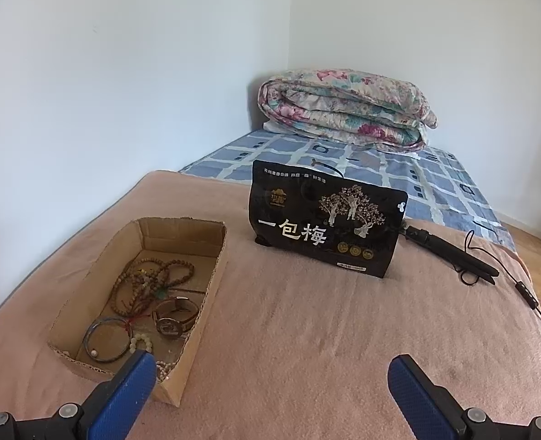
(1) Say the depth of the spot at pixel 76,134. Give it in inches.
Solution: 18.3 inches
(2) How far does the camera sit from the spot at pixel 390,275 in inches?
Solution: 16.7 inches
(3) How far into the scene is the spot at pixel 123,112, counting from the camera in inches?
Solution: 22.6 inches
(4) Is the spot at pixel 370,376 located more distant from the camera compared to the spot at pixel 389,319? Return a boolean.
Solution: false
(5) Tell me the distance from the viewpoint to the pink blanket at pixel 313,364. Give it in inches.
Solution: 11.2 inches
